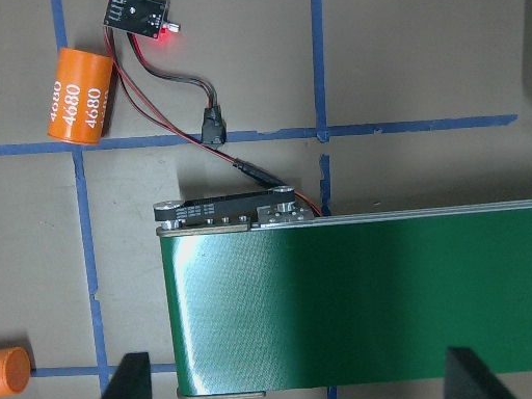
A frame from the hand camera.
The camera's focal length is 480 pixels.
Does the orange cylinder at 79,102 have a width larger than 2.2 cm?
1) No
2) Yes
2
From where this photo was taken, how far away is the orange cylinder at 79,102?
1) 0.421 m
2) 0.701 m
1
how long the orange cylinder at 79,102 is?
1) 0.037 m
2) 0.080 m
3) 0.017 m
2
